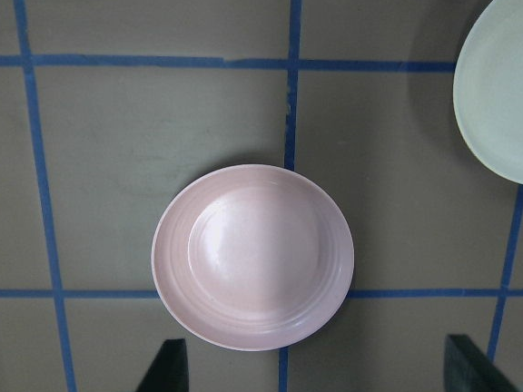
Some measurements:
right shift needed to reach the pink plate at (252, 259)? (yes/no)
No.

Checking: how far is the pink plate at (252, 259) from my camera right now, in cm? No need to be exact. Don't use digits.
Forty-five centimetres.

